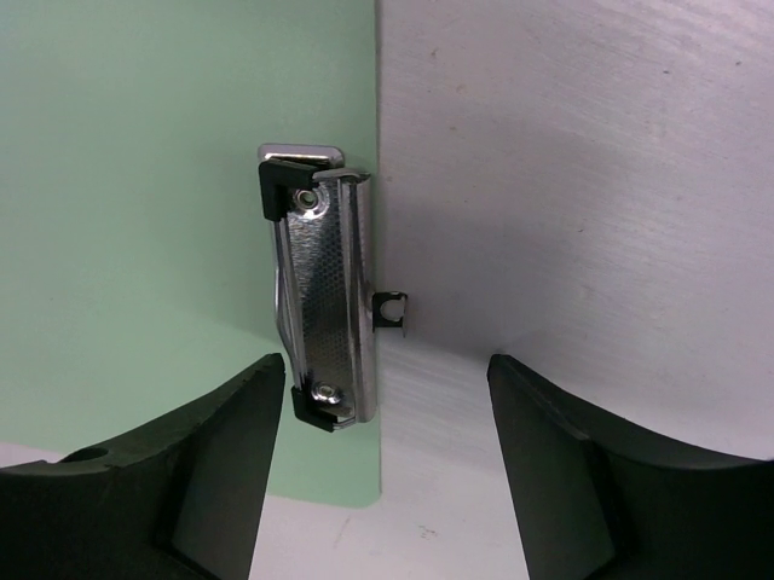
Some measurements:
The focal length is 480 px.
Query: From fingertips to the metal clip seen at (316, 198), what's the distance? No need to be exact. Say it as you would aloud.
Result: six centimetres
